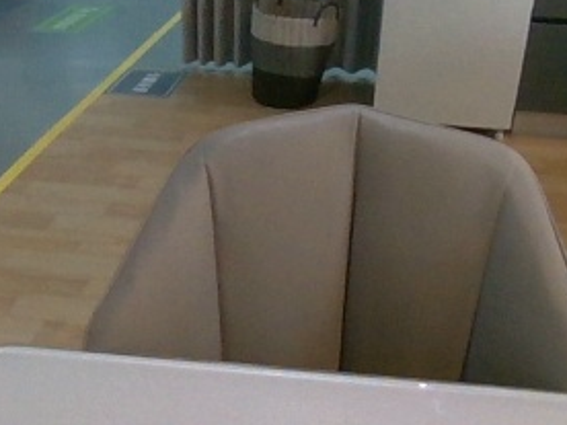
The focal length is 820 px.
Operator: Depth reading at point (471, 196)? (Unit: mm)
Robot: About 799 mm.
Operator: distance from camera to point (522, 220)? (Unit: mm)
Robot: I'd say 778 mm.
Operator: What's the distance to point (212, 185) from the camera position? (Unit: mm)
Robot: It's roughly 803 mm from the lens.
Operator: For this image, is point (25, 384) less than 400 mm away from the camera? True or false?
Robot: False
